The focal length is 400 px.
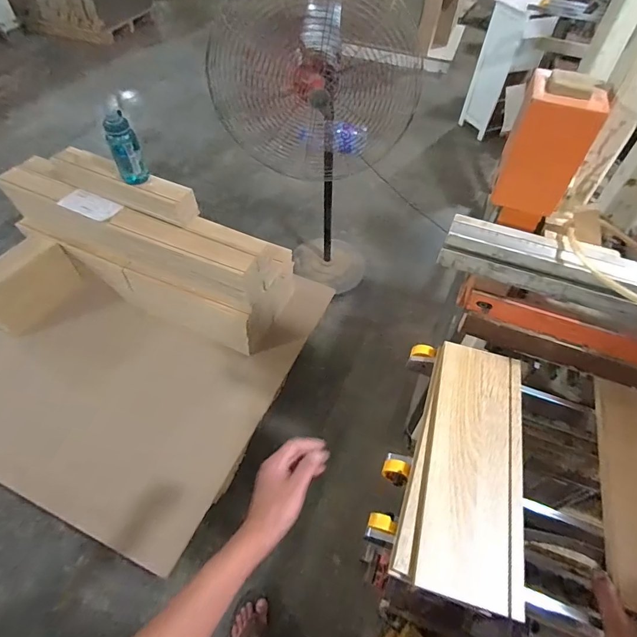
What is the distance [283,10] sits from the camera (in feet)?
5.749

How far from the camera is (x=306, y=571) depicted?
138.3cm

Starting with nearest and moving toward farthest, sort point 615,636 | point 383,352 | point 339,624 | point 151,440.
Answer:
point 615,636
point 339,624
point 151,440
point 383,352

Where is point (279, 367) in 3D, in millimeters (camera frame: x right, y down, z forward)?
(-145, 178, 1564)

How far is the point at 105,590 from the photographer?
4.308 feet

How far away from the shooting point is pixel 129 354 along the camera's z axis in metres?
1.493

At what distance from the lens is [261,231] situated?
2326 mm

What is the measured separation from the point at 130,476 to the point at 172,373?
13.42 inches

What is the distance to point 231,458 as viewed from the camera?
4.571ft

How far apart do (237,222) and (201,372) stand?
3.815 ft

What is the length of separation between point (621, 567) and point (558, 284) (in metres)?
0.341

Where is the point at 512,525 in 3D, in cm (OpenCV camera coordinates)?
(22.7, 23.8, 47.0)

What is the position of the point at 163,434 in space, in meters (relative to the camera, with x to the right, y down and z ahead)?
(-0.515, 0.381, 1.424)

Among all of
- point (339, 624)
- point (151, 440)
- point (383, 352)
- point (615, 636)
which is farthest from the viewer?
point (383, 352)

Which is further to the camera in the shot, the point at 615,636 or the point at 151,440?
the point at 151,440

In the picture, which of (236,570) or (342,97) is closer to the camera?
(236,570)

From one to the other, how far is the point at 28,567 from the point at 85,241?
108.1 cm

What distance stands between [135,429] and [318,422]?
26.62 inches

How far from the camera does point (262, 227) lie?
2.318 metres

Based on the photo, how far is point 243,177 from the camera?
2327mm

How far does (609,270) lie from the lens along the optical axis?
1.708 ft

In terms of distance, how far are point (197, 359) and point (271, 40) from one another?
158.6cm

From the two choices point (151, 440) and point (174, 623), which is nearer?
point (174, 623)
